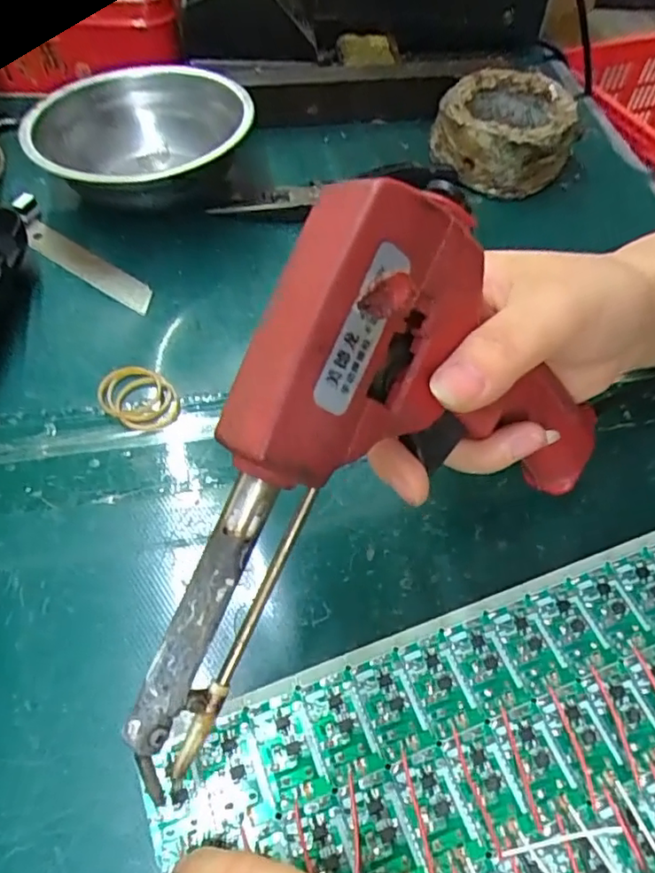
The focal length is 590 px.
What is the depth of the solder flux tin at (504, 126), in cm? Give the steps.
Edge pixels: (430, 132), (579, 132)
Physical size: about 9.9 cm
Size in the image = 579 - 430 = 149 px
Depth = focal length * physical size / size in the image = 590 * 9.9 / 149 = 39.2 cm
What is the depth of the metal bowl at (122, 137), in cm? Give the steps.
Edge pixels: (17, 130), (251, 128)
Physical size: about 13.6 cm
Size in the image = sqrt((251 - 17)^2 + (130 - 128)^2) = 234 px
Depth = focal length * physical size / size in the image = 590 * 13.6 / 234 = 34.3 cm
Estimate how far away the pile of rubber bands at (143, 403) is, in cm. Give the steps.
Edge pixels: (97, 398), (179, 398)
Physical size: about 3.9 cm
Size in the image = 179 - 97 = 82 px
Depth = focal length * physical size / size in the image = 590 * 3.9 / 82 = 28.1 cm
